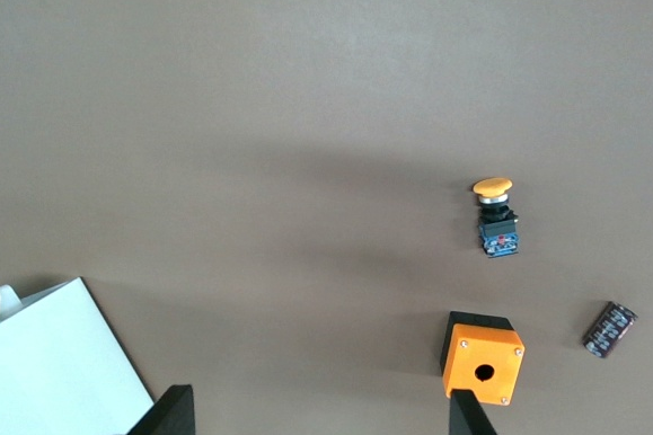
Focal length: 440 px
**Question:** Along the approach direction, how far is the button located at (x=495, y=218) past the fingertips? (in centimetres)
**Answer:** approx. 30.1 cm

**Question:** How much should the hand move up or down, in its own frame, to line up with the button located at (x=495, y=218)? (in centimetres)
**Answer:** 4.9 cm up

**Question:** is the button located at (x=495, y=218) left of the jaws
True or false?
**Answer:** false

